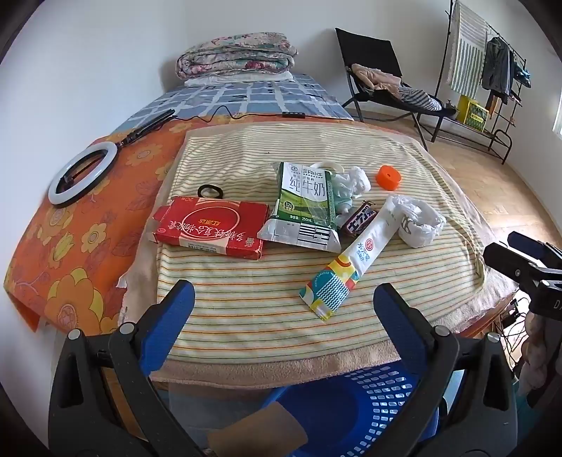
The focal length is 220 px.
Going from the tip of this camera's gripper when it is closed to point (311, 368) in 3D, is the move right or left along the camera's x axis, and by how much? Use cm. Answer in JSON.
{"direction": "right", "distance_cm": 2.9}

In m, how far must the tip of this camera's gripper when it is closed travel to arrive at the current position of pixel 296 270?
0.11

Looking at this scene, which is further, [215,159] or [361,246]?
[215,159]

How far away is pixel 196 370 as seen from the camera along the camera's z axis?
0.16 m

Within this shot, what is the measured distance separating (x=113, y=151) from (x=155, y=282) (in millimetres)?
439

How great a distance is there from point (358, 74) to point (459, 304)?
1.39 meters

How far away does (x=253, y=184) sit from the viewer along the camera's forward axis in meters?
0.33

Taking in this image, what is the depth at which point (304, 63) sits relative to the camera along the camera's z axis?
1417mm

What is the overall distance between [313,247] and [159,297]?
18.4 cm

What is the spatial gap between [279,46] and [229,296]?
129.7cm

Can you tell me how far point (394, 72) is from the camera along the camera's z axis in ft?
4.03

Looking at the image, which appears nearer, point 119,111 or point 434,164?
point 434,164

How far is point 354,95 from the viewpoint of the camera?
1202mm

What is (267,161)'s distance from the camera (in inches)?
14.98

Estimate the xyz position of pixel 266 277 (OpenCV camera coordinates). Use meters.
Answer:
(-0.017, 0.062, 0.234)

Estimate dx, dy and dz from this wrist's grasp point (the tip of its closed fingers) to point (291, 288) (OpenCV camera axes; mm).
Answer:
(10, 37, 98)

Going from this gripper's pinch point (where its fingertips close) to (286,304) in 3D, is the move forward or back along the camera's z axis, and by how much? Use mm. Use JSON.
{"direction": "forward", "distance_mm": 84}

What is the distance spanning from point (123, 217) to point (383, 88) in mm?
1432

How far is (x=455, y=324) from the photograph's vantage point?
19.1cm

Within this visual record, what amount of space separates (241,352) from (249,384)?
35 millimetres

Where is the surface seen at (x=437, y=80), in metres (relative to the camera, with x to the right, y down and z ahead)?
(1.494, -1.358, 1.337)

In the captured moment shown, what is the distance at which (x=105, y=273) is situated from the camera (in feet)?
0.74

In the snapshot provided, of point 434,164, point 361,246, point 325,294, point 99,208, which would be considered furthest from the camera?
point 434,164

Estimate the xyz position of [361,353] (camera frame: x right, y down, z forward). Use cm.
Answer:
(8.1, 13.4, 18.0)

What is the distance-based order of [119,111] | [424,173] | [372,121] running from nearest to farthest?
1. [424,173]
2. [119,111]
3. [372,121]

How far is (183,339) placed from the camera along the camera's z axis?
0.18m
